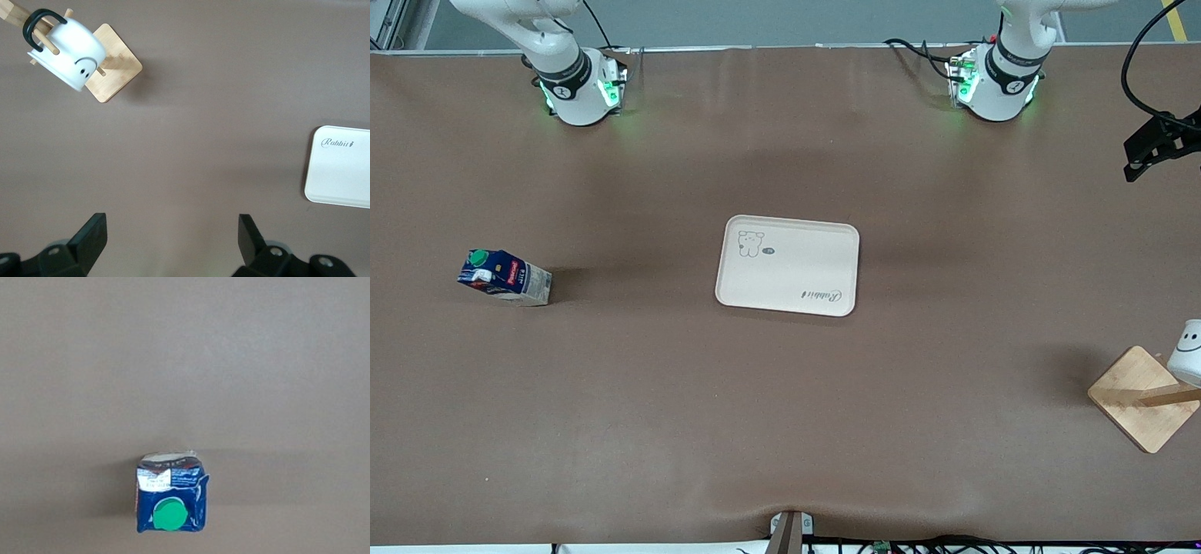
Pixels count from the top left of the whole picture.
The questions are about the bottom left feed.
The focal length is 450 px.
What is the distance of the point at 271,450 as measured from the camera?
0.633 metres

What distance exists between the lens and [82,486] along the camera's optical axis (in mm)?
632

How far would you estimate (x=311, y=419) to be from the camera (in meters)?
0.631

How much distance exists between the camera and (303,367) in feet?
2.056

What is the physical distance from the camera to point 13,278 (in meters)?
0.615

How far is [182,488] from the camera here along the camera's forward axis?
1.459ft

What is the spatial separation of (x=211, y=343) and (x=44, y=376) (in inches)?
9.32

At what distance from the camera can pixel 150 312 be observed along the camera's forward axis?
620mm

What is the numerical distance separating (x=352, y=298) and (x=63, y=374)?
41.0cm

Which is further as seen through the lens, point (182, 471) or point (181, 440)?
point (181, 440)

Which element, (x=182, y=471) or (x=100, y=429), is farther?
(x=100, y=429)

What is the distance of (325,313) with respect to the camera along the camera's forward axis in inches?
24.52

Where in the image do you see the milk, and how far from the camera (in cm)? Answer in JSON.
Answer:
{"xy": [170, 494], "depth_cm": 44.4}

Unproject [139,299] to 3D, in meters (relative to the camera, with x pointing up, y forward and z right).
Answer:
(0.159, 0.619, -0.062)

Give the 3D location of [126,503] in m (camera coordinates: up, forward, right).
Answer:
(-0.126, 0.634, -0.083)

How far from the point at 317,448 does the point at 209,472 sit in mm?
155

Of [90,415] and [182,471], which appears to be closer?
[182,471]

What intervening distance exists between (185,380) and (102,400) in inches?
4.65
